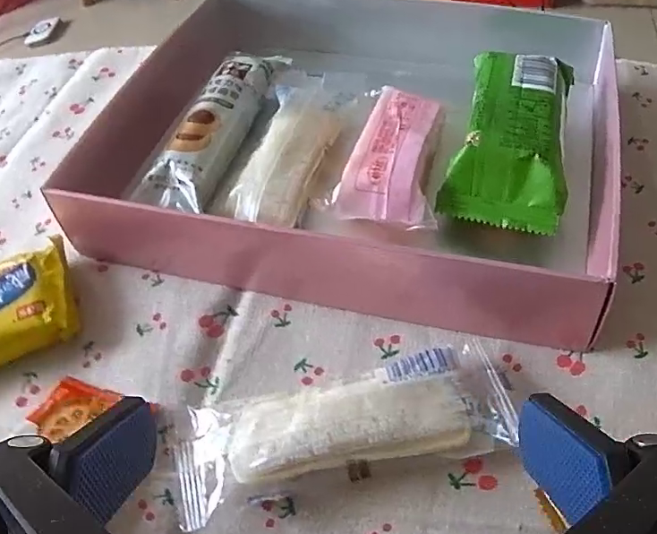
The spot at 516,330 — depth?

~25.5 cm

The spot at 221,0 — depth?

~39.8 cm

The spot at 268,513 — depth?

~22.5 cm

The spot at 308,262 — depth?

~26.3 cm

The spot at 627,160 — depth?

~32.0 cm

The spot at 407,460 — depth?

~23.4 cm

